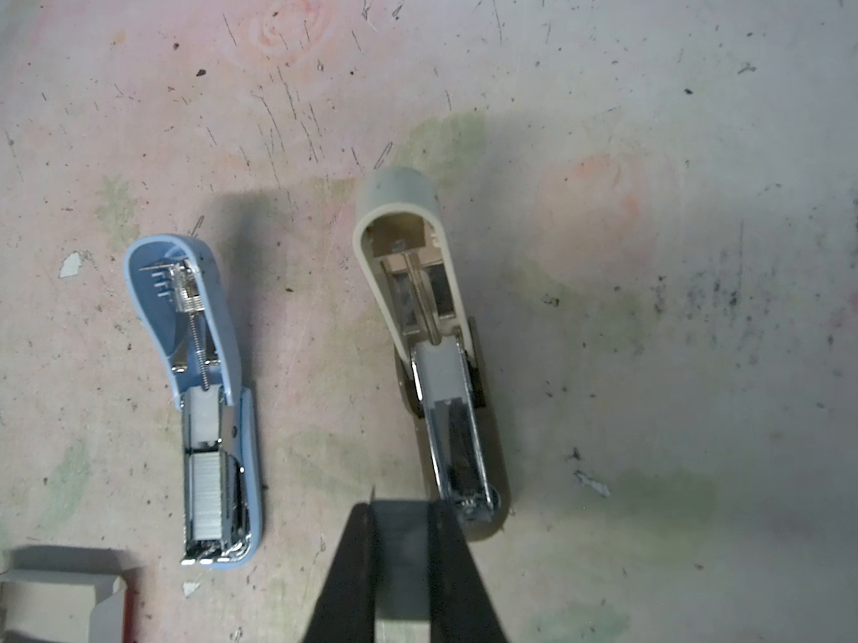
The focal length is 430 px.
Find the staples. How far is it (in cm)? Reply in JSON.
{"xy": [402, 568], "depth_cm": 8.2}
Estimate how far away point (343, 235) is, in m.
0.172
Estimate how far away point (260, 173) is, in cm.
18.3
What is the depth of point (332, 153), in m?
0.179
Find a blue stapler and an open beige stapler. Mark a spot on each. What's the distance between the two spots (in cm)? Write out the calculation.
Blue stapler: pixel (209, 408), depth ~ 15.5 cm
Open beige stapler: pixel (436, 353), depth ~ 13.6 cm
Gap across the image ~ 8.3 cm
Depth gap = 15.5 - 13.6 = 1.9 cm
Straight-line distance = sqrt(gap across the image**2 + depth gap**2) = sqrt(8.3**2 + 1.9**2) = 8.5 cm
